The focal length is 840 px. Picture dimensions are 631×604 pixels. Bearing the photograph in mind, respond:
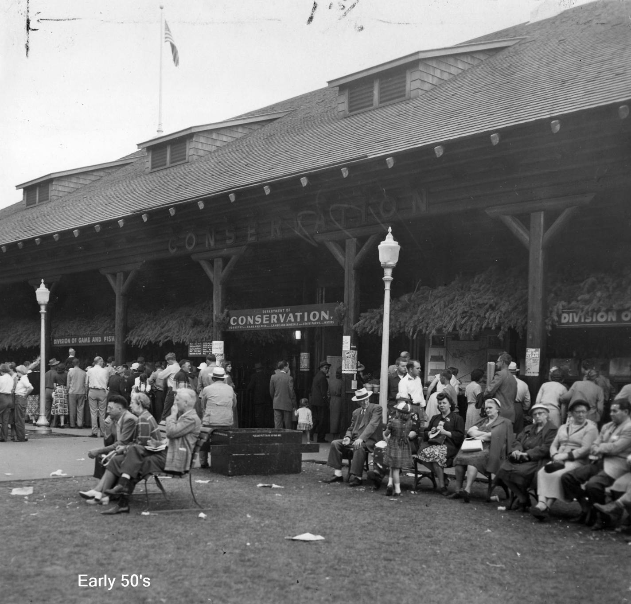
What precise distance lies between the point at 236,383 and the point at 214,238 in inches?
147

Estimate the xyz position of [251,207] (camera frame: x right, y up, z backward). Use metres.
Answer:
(-1.34, 1.96, -17.47)

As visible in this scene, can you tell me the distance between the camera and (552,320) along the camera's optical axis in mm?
12680

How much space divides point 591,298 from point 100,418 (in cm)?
1085

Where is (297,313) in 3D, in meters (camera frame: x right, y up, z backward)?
(-0.36, -0.23, -17.02)

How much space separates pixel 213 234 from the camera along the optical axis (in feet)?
61.7

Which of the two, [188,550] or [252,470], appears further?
[252,470]

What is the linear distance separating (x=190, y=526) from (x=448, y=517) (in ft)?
9.06

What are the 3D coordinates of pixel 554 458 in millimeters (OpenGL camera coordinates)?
(2601, -1710, -9188)

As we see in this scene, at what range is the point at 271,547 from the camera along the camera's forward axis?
23.8ft

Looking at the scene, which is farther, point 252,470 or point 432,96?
point 432,96

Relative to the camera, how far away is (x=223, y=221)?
18406 mm

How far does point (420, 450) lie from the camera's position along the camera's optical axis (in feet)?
36.1

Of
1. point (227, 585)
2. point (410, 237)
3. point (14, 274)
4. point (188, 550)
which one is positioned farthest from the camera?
point (14, 274)

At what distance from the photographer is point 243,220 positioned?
18.1m

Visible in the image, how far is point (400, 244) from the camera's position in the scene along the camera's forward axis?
1700 cm

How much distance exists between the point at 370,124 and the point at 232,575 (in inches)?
503

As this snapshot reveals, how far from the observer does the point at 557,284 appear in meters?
13.2

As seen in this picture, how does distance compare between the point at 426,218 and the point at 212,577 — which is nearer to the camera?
the point at 212,577

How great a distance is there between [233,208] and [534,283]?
732 cm

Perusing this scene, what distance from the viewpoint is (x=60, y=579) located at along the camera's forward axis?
605 cm

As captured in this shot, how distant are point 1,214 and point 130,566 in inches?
1133

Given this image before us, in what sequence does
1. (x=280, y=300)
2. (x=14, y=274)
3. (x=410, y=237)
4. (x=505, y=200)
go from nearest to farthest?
(x=505, y=200) → (x=410, y=237) → (x=280, y=300) → (x=14, y=274)
